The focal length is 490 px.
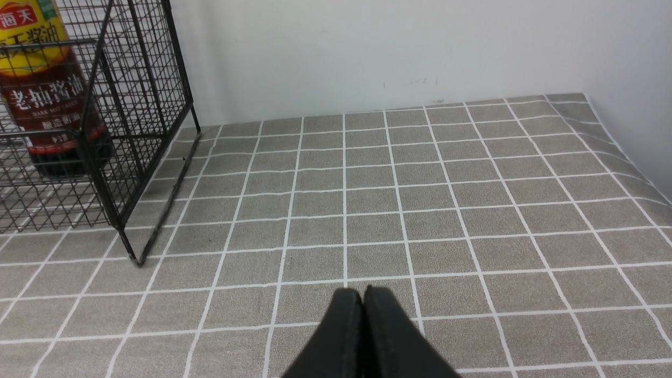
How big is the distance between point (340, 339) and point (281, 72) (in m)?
0.506

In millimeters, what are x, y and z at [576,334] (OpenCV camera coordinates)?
(151, 91, 302)

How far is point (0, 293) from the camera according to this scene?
38.2 cm

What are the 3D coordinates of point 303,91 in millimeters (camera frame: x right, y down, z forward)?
(-38, -115, 579)

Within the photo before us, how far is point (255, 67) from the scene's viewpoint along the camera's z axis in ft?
1.834

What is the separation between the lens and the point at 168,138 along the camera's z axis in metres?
0.489

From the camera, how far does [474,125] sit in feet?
1.778

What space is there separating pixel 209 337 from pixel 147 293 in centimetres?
7.2

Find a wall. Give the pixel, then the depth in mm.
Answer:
(636, 66), 569 mm

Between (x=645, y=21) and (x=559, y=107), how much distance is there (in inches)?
5.13

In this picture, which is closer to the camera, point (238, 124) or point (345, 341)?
point (345, 341)

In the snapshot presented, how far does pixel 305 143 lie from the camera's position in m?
0.544

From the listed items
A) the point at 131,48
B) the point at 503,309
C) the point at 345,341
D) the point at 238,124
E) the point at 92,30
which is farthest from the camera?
the point at 238,124

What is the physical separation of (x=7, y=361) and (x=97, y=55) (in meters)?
0.215

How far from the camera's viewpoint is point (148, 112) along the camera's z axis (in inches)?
19.39

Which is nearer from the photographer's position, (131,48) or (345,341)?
(345,341)

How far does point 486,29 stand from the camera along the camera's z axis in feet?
1.785

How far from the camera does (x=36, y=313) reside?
0.361 meters
